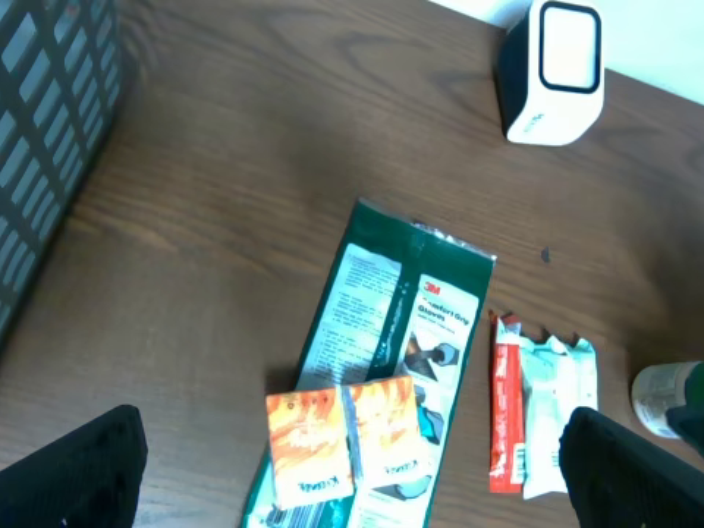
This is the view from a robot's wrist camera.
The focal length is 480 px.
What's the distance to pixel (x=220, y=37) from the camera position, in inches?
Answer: 17.7 inches
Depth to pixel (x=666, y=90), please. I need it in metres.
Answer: 0.596 metres
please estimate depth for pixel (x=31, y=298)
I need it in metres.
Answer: 0.345 metres
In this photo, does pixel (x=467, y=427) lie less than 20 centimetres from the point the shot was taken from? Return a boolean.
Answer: False
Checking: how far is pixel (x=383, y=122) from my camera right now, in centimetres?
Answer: 46.9 centimetres
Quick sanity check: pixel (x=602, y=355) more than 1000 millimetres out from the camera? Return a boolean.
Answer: False
